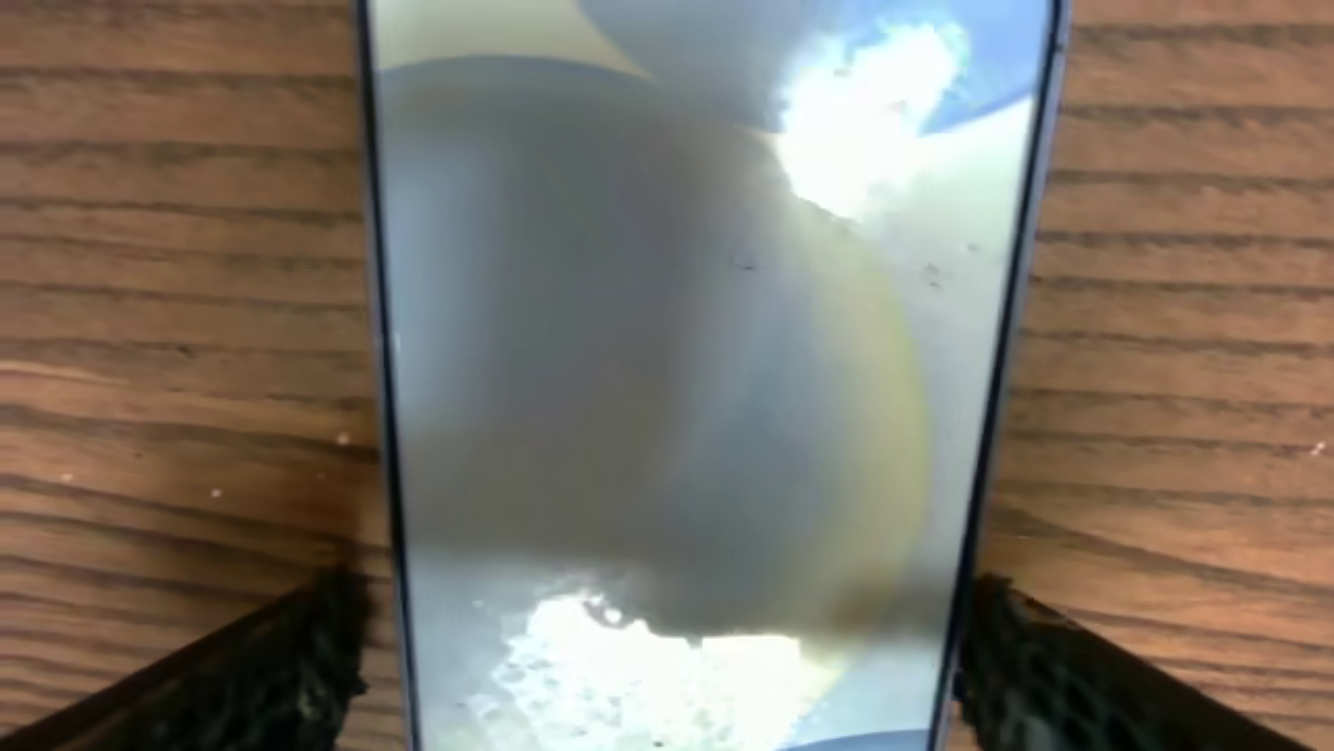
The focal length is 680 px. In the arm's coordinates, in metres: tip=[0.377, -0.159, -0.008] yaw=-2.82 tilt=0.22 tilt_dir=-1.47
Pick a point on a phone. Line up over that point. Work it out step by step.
Phone: pixel (688, 357)
Spot straight below the gripper: (661, 616)
Offset right in the image ≈ 0.003 m
Offset up in the image ≈ 0.039 m
Image right, in the arm's axes = (cos(yaw), sin(yaw)) = (cos(-2.82), sin(-2.82)) = (-0.949, -0.316)
Image up, in the arm's axes = (-sin(yaw), cos(yaw)) = (0.316, -0.949)
Move = offset right · image right + offset up · image up = 0.003 · (-0.949, -0.316) + 0.039 · (0.316, -0.949) = (0.009, -0.038) m
Goal = tip + move = (0.377, -0.159) + (0.009, -0.038) = (0.386, -0.197) m
Length of the move = √(0.009² + (-0.038)²) = 0.039 m
Lined up to begin with (within 0.02 m)? 0.039 ≥ 0.02, so no
